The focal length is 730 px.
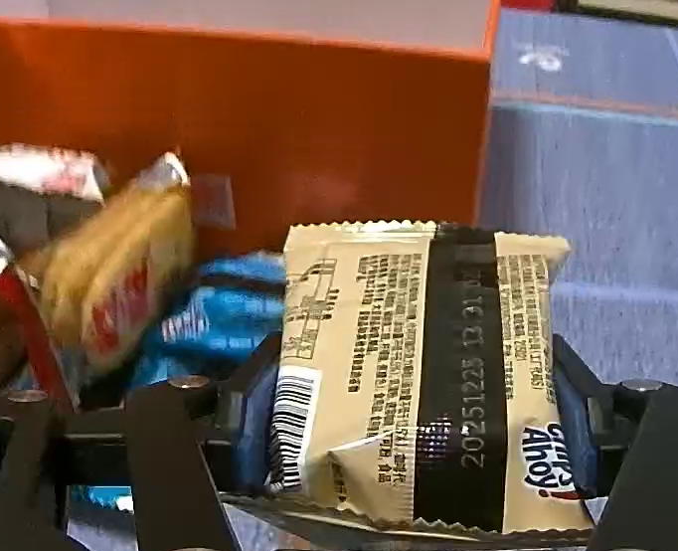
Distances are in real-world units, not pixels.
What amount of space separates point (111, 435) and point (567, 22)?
19.64 inches

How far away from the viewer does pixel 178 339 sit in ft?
0.758

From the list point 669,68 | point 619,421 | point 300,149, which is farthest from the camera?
point 669,68

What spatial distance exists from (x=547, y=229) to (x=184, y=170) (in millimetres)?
159

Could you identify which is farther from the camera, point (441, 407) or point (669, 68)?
point (669, 68)

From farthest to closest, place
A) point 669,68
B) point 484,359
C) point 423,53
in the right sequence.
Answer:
1. point 669,68
2. point 423,53
3. point 484,359

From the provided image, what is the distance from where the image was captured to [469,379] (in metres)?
0.119

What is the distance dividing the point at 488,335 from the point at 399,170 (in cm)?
13.5

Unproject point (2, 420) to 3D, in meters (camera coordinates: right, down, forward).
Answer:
(-0.043, 0.019, 0.087)

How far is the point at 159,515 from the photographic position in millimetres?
70

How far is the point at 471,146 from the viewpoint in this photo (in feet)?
0.789

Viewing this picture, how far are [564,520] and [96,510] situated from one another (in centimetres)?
16.0

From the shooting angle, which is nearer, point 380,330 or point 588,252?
point 380,330

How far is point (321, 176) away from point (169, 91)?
62 mm

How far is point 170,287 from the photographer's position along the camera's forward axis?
0.818ft

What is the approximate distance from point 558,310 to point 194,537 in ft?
0.779

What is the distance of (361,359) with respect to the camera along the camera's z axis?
0.127 m

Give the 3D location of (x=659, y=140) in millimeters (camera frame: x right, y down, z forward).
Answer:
(176, -72, 378)

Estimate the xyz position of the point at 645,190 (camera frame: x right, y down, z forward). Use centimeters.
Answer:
(15.1, -4.0, 34.3)

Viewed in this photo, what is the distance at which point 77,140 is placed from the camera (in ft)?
0.907

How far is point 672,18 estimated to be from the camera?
1.416 metres

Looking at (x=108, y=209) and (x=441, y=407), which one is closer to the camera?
(x=441, y=407)

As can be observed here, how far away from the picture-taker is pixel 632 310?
280mm
